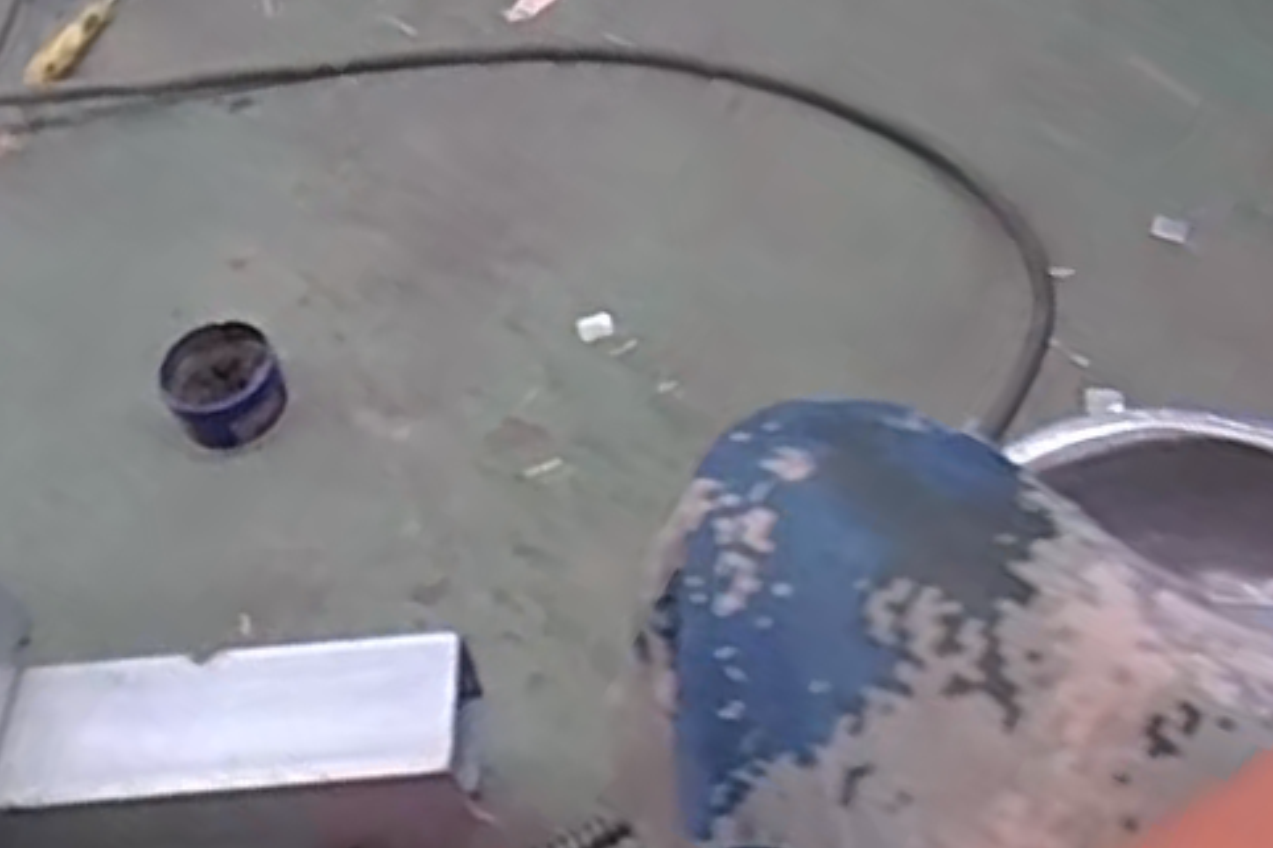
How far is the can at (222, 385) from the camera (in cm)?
113.1
